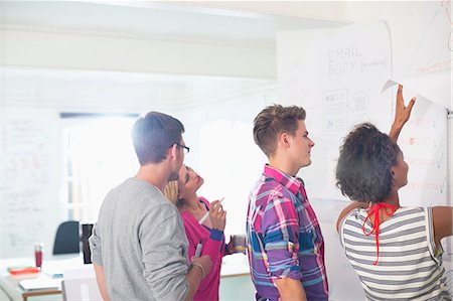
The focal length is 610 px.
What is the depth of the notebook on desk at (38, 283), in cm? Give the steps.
Endpoints: (19, 283), (61, 281)
True size ≈ 25.7 cm
Size in the image = √((61 - 19)² + (283 - 281)²) = 42 px
Distance = focal length · true size / size in the image = 610 · 25.7 / 42 = 373.3 cm
